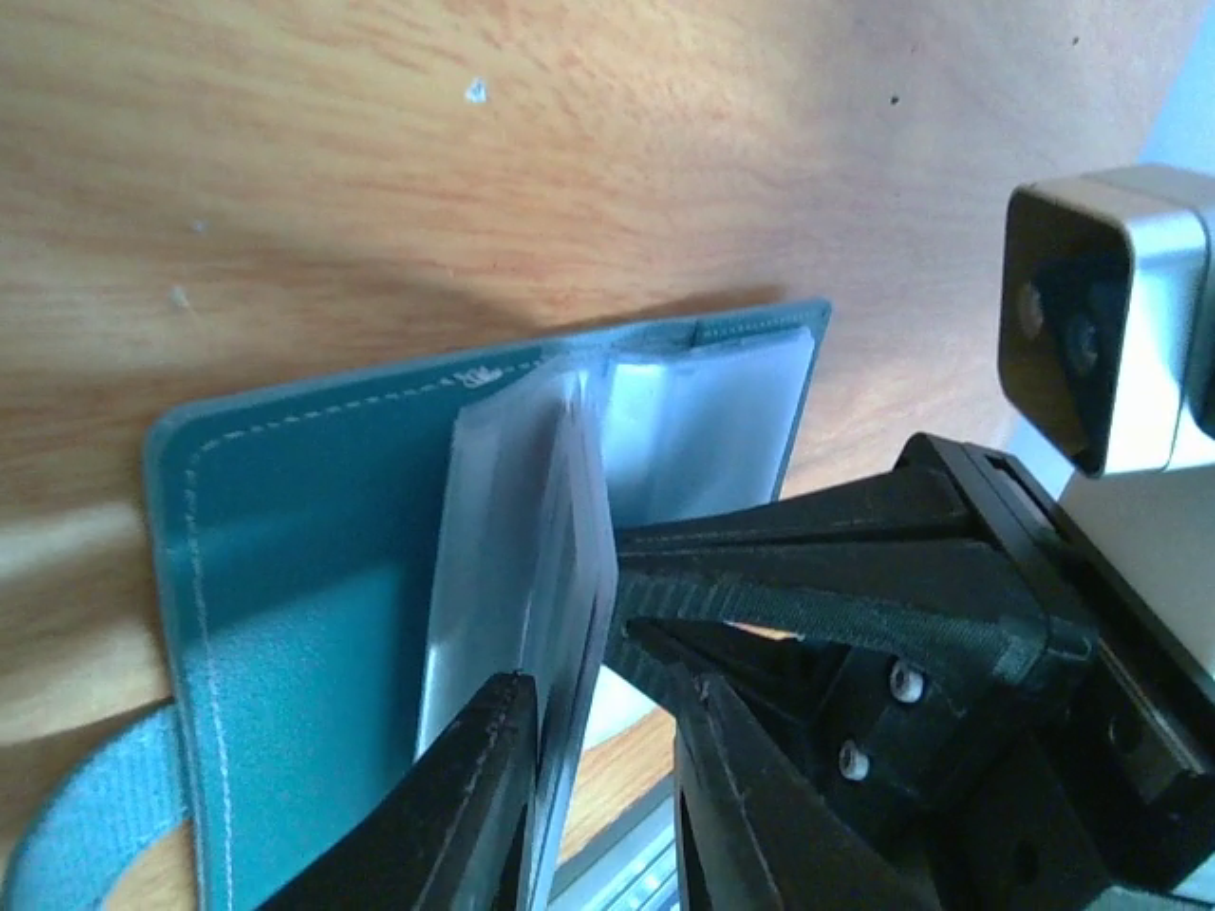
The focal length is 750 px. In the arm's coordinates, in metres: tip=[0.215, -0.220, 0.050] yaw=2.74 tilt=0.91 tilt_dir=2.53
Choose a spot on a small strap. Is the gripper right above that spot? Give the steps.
Small strap: pixel (120, 801)
Going straight down, the gripper lands at: (553, 676)
Offset right in the picture ≈ -0.045 m
Offset up in the picture ≈ -0.007 m
Picture right, in the arm's axes = (cos(yaw), sin(yaw)) = (cos(2.74), sin(2.74)) = (-0.920, 0.391)
Picture up, in the arm's axes = (-sin(yaw), cos(yaw)) = (-0.391, -0.920)
Move = offset right · picture right + offset up · picture up = -0.045 · (-0.920, 0.391) + (-0.007) · (-0.391, -0.920) = (0.044, -0.011) m
Goal = tip + move = (0.215, -0.220) + (0.044, -0.011) = (0.259, -0.231) m
Length of the move = √(0.044² + (-0.011)²) = 0.045 m
Lined up (within 0.02 m)? 0.045 ≥ 0.02, so no
